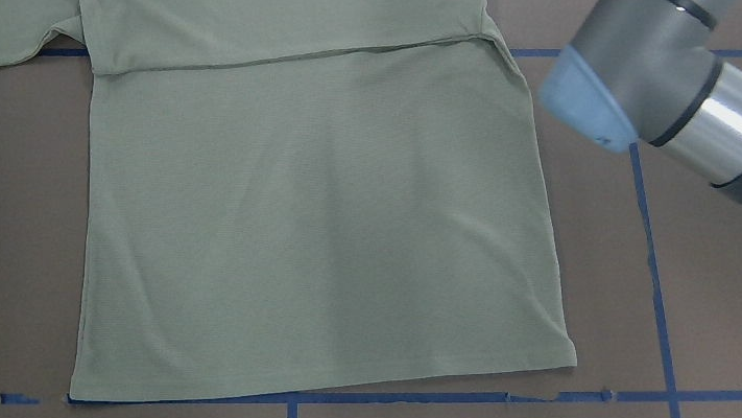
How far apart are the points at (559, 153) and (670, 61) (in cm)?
38.4
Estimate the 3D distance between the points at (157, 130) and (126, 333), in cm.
23.3
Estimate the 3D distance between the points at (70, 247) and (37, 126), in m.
0.153
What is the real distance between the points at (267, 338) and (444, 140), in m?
0.302
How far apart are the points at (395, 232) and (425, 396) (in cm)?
17.5
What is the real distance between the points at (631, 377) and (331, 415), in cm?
31.8
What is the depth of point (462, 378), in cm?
76.5
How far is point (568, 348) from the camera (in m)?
0.770
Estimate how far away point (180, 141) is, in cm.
85.4
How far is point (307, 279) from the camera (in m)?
0.800
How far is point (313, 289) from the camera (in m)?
0.794
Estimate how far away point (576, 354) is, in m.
0.773
